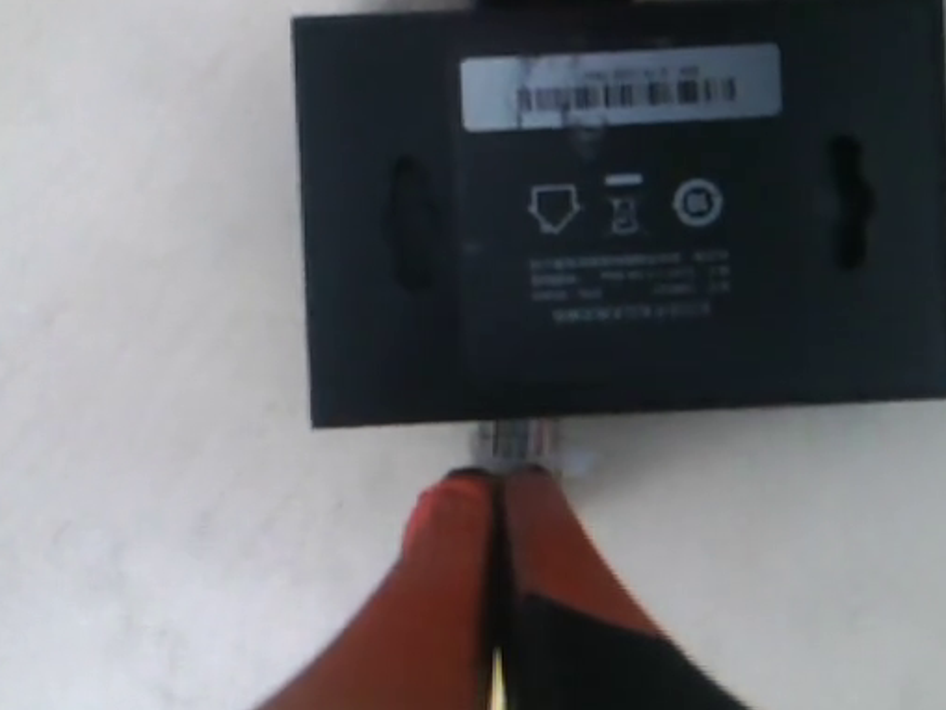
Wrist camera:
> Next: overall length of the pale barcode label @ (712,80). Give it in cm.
4 cm
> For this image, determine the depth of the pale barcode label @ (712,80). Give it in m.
0.10 m
